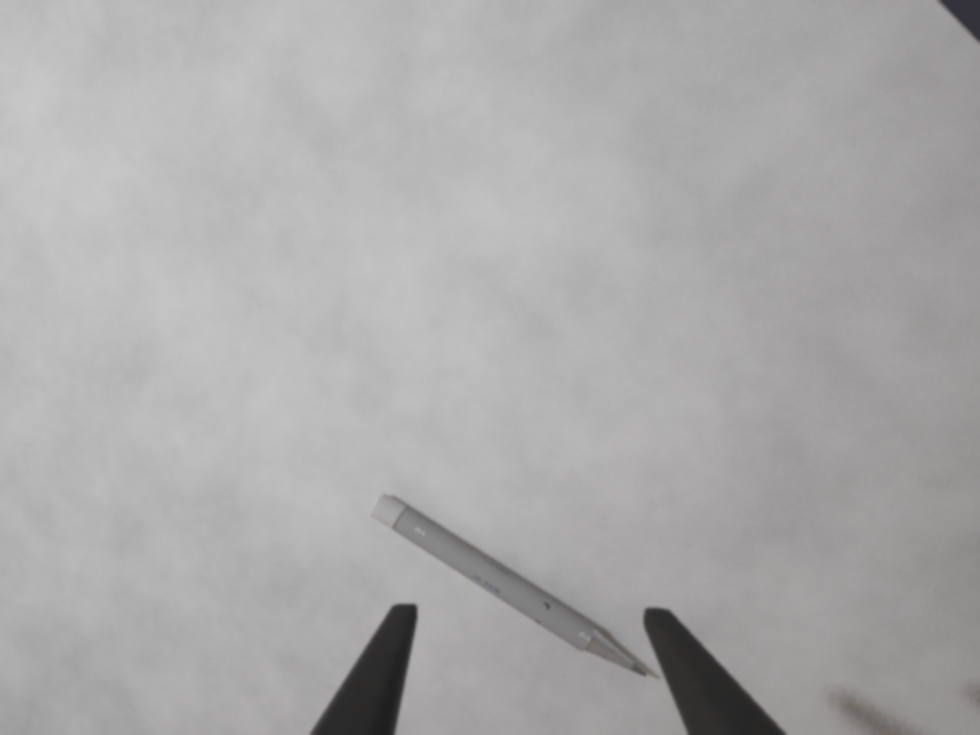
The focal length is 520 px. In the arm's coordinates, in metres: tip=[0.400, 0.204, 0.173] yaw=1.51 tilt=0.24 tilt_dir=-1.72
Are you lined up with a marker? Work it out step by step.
Marker: pixel (498, 581)
Going straight down, the gripper lands at: (573, 462)
Gap right in the image ≈ -0.028 m
Gap up in the image ≈ -0.051 m
Image right, in the arm's axes = (cos(yaw), sin(yaw)) = (cos(1.51), sin(1.51)) = (0.061, 0.998)
Image up, in the arm's axes = (-sin(yaw), cos(yaw)) = (-0.998, 0.061)
Move = gap right × image right + gap up × image up = -0.028 × (0.061, 0.998) + (-0.051) × (-0.998, 0.061) = (0.049, -0.031) m
New position = tip + move = (0.400, 0.204) + (0.049, -0.031) = (0.449, 0.173) m
Length of the move = √(0.049² + (-0.031)²) = 0.058 m
Lined up (within 0.02 m)? 0.058 ≥ 0.02, so no
